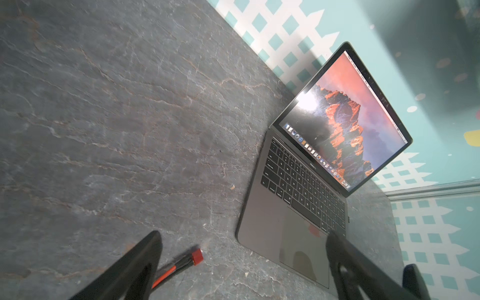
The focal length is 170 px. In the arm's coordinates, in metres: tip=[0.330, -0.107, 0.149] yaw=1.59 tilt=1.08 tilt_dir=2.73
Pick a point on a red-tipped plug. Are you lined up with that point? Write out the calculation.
Red-tipped plug: at (197, 257)
Where the gripper would land, going straight down: (170, 237)
Offset right in the picture ≈ 0.032 m
Offset up in the picture ≈ -0.020 m
Picture right, in the arm's axes = (cos(yaw), sin(yaw)) = (cos(1.59), sin(1.59)) = (-0.019, 1.000)
Picture up, in the arm's axes = (-sin(yaw), cos(yaw)) = (-1.000, -0.019)
Move = offset right × picture right + offset up × picture up = 0.032 × (-0.019, 1.000) + (-0.020) × (-1.000, -0.019) = (0.019, 0.032) m
Target = tip + move = (0.330, -0.107) + (0.019, 0.032) = (0.349, -0.075) m
Length of the move = √(0.019² + 0.032²) = 0.037 m
Lined up (within 0.02 m)? 0.037 ≥ 0.02, so no
